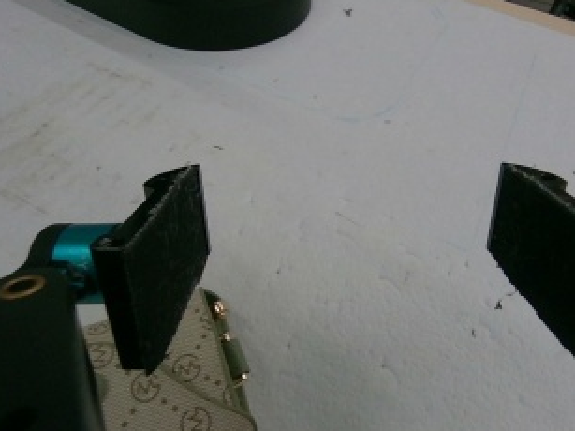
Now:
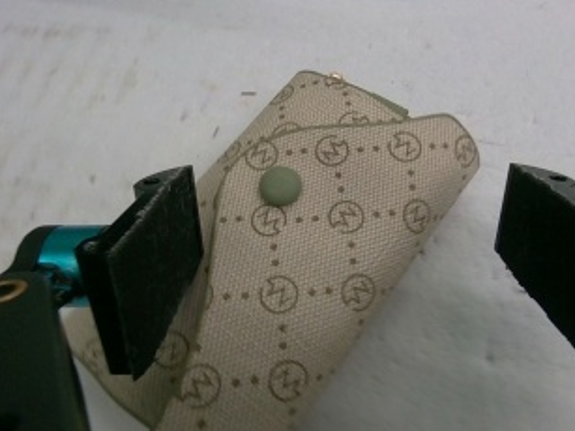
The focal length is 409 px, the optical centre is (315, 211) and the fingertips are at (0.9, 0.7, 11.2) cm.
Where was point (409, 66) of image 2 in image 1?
[326, 162]
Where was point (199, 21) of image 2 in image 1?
[209, 95]
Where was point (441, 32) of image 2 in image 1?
[357, 147]
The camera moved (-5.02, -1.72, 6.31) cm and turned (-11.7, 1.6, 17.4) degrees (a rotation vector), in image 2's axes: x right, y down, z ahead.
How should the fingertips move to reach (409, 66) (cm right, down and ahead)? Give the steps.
Match in image 1: (326, 162)
Lens distortion: small
Corrected for the turn = (326, 162) rotated by (11.7, -1.6, -17.4) degrees = (286, 76)
Shift in x = 286 − 409 = -123 px
Pixels from centre = 286 − 315 = -29 px
Depth = (focal length × move right − pixels from centre × move ahead) / shift = (409 × (-5.02) − (-29) × 6.31) / (-123) = (-2053.18 − (-182.99)) / (-123) = -1870.19 / (-123) = 15.2 cm
Right of the camera = (x − centre x) × depth / focal length = (409 − 315) × 15.2 / 409 = 3.5 cm
Down from the camera = (y − centre y) × depth / focal length = (66 − 211) × 15.2 / 409 = -5.4 cm
Offset = (right, down, depth) − fingertips = (3.5, -5.4, 15.2) − (0.9, 0.7, 11.2) = (2.6, -6.1, 4.0) cm
Would closing now pinch that exact spot? no
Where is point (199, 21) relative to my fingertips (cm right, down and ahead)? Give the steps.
Match in image 1: (209, 95)
Lens distortion: small
Corrected for the turn = (209, 95) rotated by (11.7, -1.6, -17.4) degrees = (143, 41)
Shift in x = 143 − 199 = -56 px
Pixels from centre = 143 − 315 = -172 px
Depth = (focal length × move right − pixels from centre × move ahead) / shift = (409 × (-5.02) − (-172) × 6.31) / (-56) = (-2053.18 − (-1085.32)) / (-56) = -967.86 / (-56) = 17.3 cm
Right of the camera = (x − centre x) × depth / focal length = (199 − 315) × 17.3 / 409 = -4.9 cm
Down from the camera = (y − centre y) × depth / focal length = (21 − 211) × 17.3 / 409 = -8.0 cm
Offset = (right, down, depth) − fingertips = (-4.9, -8.0, 17.3) − (0.9, 0.7, 11.2) = (-5.8, -8.7, 6.1) cm
Would closing now pinch that exact spot? no
